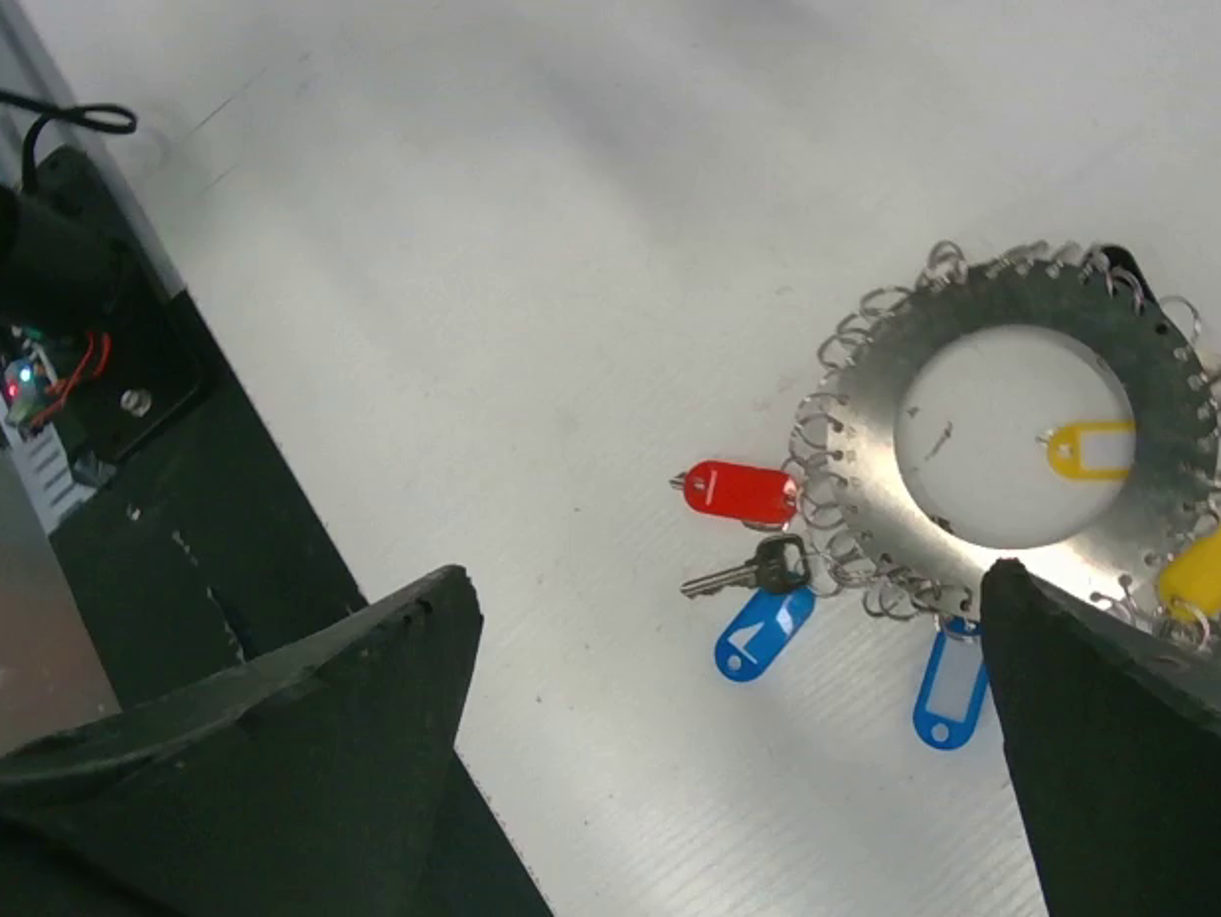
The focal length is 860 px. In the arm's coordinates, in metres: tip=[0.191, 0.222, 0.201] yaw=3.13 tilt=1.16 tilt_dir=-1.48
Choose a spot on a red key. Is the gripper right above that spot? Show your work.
Red key: at (741, 493)
Going straight down, the gripper lands at: (842, 652)
Gap right in the picture: about -0.038 m
Gap up in the picture: about 0.064 m
Picture right, in the arm's axes = (cos(yaw), sin(yaw)) = (cos(3.13), sin(3.13)) = (-1.000, 0.012)
Picture up, in the arm's axes = (-sin(yaw), cos(yaw)) = (-0.012, -1.000)
Move = gap right * picture right + gap up * picture up = -0.038 * (-1.000, 0.012) + 0.064 * (-0.012, -1.000) = (0.037, -0.064) m
Goal = tip + move = (0.191, 0.222) + (0.037, -0.064) = (0.228, 0.158) m
Distance to move = sqrt(0.037^2 + (-0.064)^2) = 0.074 m
Lined up (within 0.02 m)? 0.074 >= 0.02, so no
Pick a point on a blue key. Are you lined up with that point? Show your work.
Blue key: at (777, 613)
Going straight down, the gripper lands at: (842, 652)
Gap right in the picture: about -0.024 m
Gap up in the picture: about 0.016 m
Picture right, in the arm's axes = (cos(yaw), sin(yaw)) = (cos(3.13), sin(3.13)) = (-1.000, 0.012)
Picture up, in the arm's axes = (-sin(yaw), cos(yaw)) = (-0.012, -1.000)
Move = gap right * picture right + gap up * picture up = -0.024 * (-1.000, 0.012) + 0.016 * (-0.012, -1.000) = (0.024, -0.016) m
Goal = tip + move = (0.191, 0.222) + (0.024, -0.016) = (0.215, 0.206) m
Distance to move = sqrt(0.024^2 + (-0.016)^2) = 0.029 m
Lined up (within 0.02 m)? 0.029 >= 0.02, so no
